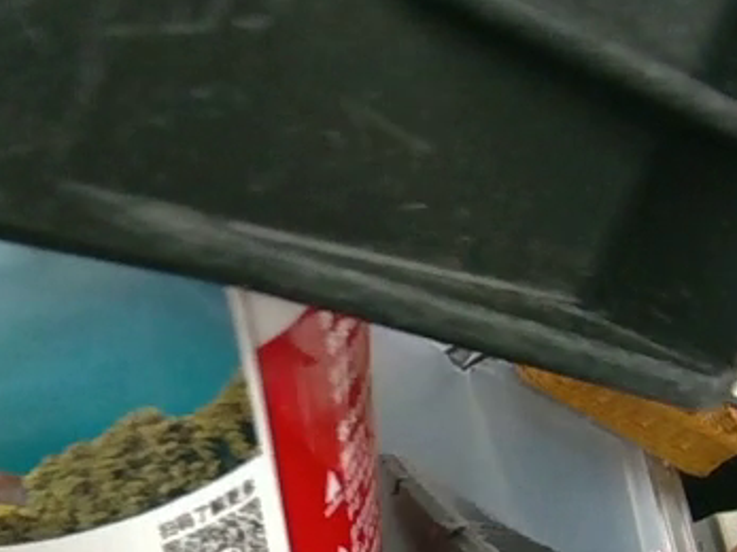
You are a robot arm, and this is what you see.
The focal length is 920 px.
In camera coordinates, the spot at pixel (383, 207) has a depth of 6.7 centimetres.
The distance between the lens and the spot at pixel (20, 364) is 6.3 centimetres.
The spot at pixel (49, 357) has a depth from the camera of 6.4 centimetres.
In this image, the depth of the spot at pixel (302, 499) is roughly 8.9 centimetres.
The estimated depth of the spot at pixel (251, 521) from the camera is 8.3 centimetres.
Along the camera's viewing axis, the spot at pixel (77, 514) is 7.1 centimetres out.
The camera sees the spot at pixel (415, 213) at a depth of 7.0 centimetres.
